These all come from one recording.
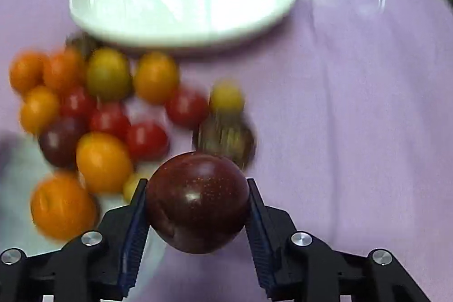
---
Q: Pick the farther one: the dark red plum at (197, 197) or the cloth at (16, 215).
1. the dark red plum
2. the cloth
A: 2.
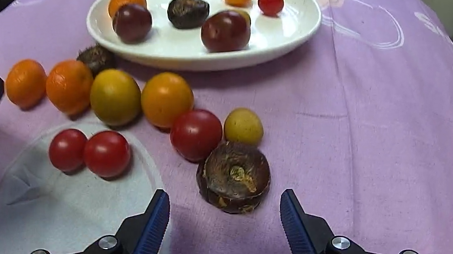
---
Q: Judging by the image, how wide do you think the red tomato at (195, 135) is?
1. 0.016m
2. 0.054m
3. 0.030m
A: 3.
